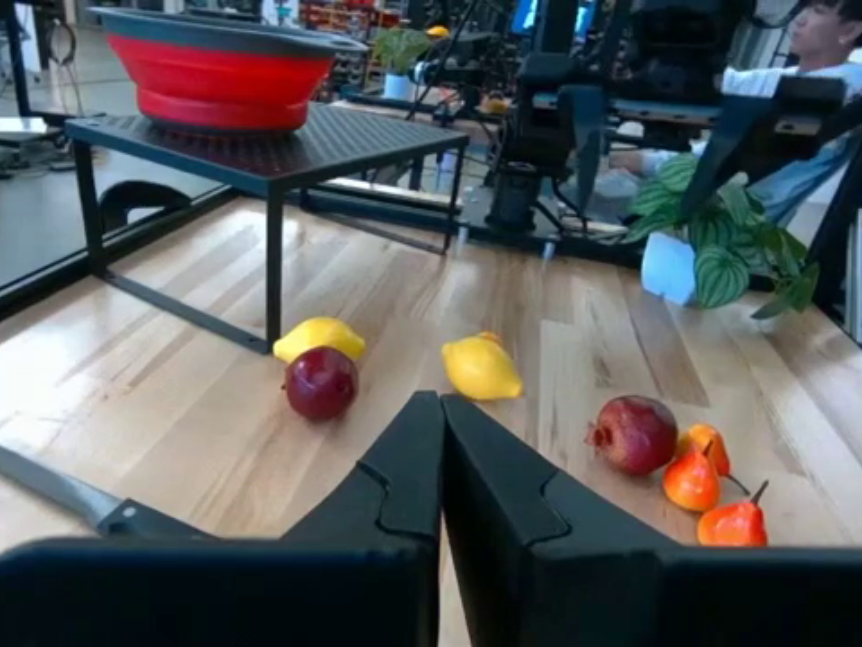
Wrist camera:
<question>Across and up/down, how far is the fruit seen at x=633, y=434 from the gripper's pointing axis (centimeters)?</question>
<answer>right: 14.3 centimeters, down: 12.7 centimeters</answer>
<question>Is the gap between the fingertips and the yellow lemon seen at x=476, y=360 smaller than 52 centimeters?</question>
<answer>yep</answer>
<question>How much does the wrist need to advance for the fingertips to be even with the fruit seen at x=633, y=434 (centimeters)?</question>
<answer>21.6 centimeters</answer>
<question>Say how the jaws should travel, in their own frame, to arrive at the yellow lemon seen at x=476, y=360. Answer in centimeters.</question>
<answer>right: 5.6 centimeters, down: 10.7 centimeters, forward: 28.6 centimeters</answer>
